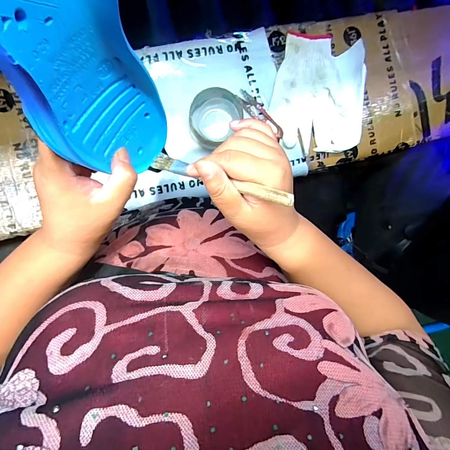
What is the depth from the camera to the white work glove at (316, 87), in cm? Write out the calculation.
Opposite edges: (305, 35), (306, 156)
Physical size across the line of sight ≈ 20.8 cm
Size in the image = √((306 - 305)² + (156 - 35)²) = 121 px
Focal length ≈ 270 px
Distance = focal length × physical size / size in the image = 270 × 20.8 / 121 = 46.4 cm
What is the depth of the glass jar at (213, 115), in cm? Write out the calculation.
Opposite edges: (212, 87), (212, 150)
Physical size across the line of sight ≈ 10.0 cm
Size in the image = 150 - 87 = 63 px
Distance = focal length × physical size / size in the image = 270 × 10.0 / 63 = 42.9 cm
